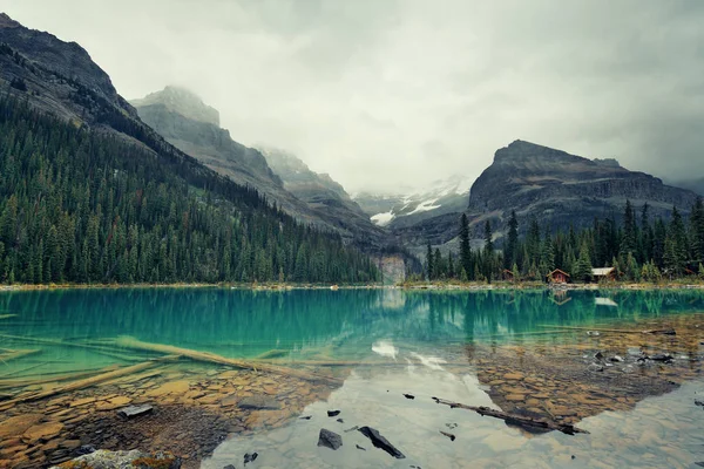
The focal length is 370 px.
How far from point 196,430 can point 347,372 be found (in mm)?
10352

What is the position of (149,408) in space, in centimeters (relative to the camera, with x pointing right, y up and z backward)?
(-793, -682, -1434)

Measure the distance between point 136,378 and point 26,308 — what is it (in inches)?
1802

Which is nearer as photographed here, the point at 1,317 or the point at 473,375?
the point at 473,375

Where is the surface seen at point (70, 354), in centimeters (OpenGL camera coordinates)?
(-1864, -798, -2430)

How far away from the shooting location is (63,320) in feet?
134

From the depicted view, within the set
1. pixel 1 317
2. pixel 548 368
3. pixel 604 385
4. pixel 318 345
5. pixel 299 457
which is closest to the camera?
pixel 299 457

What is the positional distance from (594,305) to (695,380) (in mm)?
48086

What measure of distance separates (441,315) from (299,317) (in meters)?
20.8

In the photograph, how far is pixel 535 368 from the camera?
2077cm

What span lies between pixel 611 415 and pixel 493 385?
5336 millimetres

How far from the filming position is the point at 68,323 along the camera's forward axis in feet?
128

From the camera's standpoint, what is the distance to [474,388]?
58.4 feet

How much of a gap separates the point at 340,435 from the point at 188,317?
43858 millimetres

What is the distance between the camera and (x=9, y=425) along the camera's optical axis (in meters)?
12.6

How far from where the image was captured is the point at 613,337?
30234mm

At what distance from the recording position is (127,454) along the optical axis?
948cm

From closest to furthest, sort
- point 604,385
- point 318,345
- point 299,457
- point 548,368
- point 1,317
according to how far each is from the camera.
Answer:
point 299,457, point 604,385, point 548,368, point 318,345, point 1,317

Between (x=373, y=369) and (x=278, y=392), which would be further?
(x=373, y=369)

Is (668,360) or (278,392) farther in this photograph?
(668,360)

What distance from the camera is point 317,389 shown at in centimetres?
1802

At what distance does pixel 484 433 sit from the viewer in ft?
41.3

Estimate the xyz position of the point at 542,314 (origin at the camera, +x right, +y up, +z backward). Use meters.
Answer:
(25.74, -10.85, -49.44)
